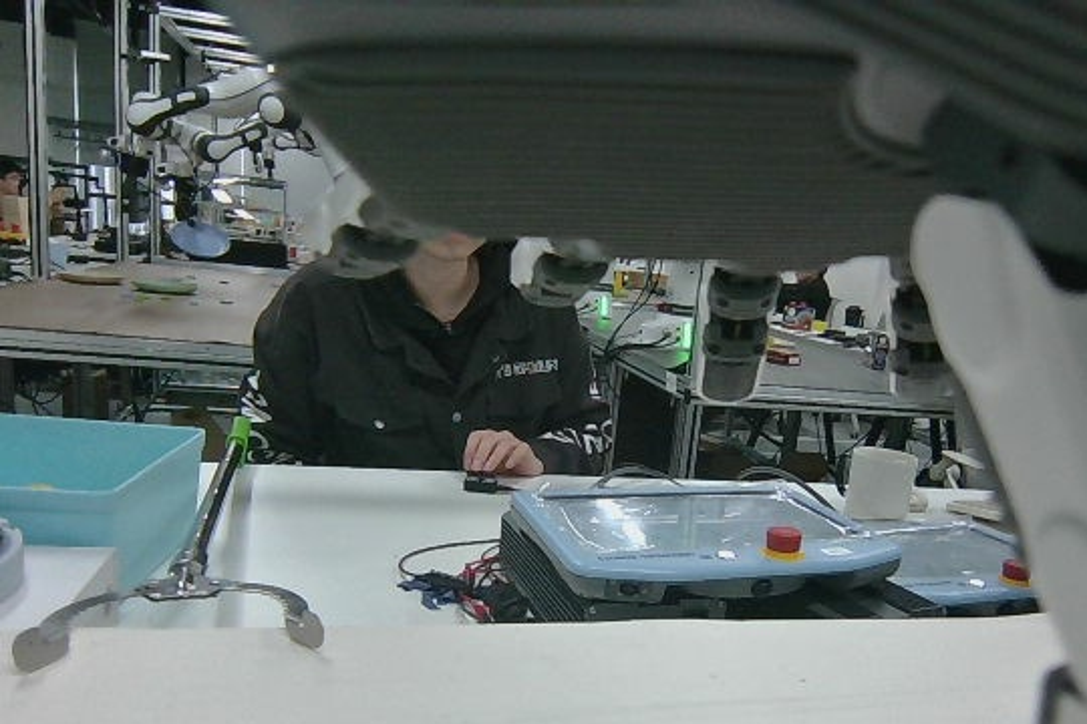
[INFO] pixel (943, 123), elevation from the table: 26.2 centimetres
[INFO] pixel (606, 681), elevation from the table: 0.0 centimetres
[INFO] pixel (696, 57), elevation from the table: 26.5 centimetres
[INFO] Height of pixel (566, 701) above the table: 0.0 centimetres
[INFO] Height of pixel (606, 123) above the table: 25.9 centimetres
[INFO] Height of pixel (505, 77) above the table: 26.1 centimetres
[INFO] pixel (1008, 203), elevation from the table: 25.6 centimetres
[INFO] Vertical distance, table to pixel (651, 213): 25.2 centimetres
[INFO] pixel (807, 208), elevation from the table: 25.4 centimetres
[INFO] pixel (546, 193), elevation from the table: 25.3 centimetres
